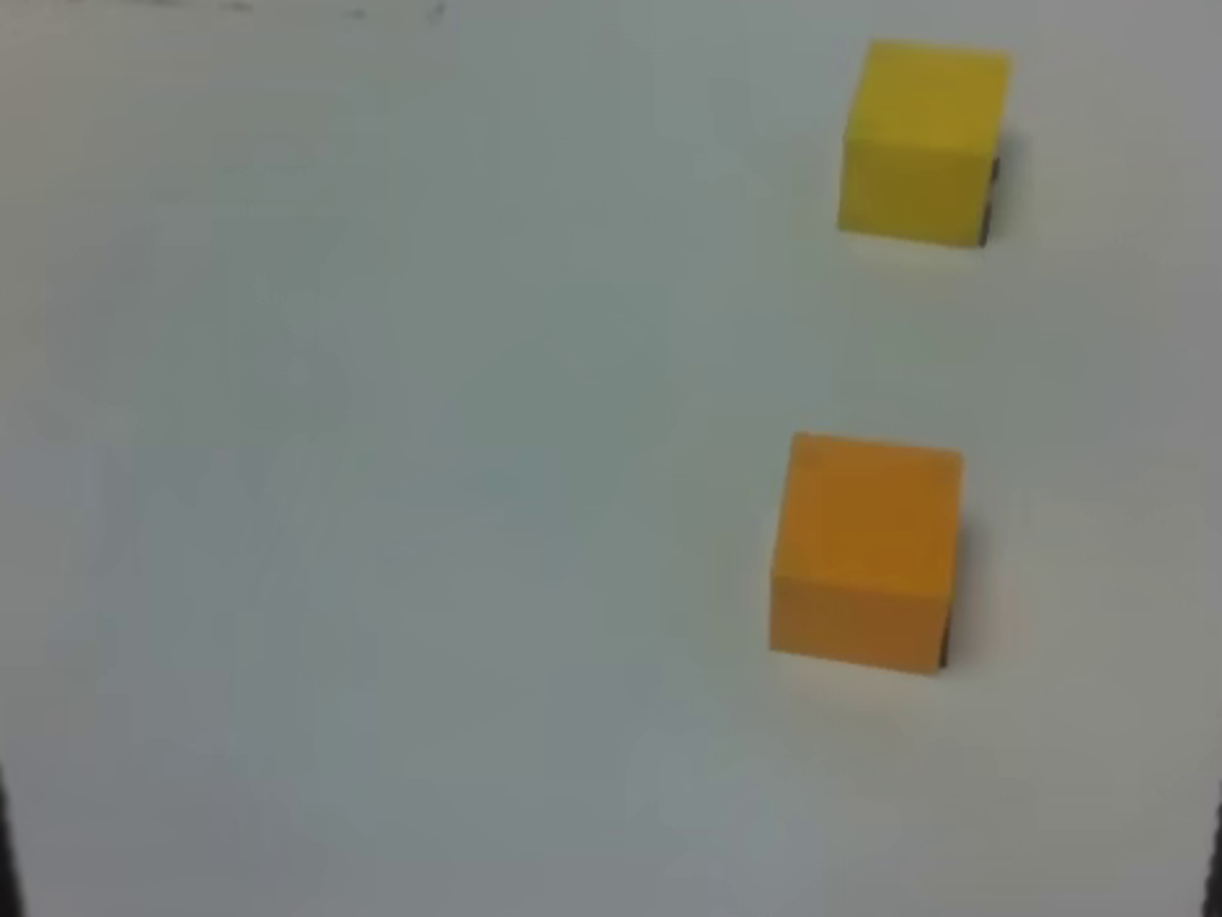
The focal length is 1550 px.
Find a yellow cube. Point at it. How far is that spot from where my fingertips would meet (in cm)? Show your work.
Where the fingertips would meet: pixel (598, 815), depth ≈ 12.0 cm
Yellow cube: pixel (928, 138), depth ≈ 41.9 cm
Ahead = object depth - fingertip depth = 41.9 - 12.0 = 29.9 cm
Right of the fingertips ≈ 10.0 cm
Down from the fingertips ≈ -10.5 cm
Straight-line distance = sqrt(ahead^2 + right^2 + down^2) = sqrt(29.9^2 + 10.0^2 + (-10.5)^2) = 33.2 cm
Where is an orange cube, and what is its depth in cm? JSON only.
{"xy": [871, 551], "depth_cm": 34.4}
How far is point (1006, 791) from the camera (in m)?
0.345
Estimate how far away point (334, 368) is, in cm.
43.5
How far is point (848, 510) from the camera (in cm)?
35.1
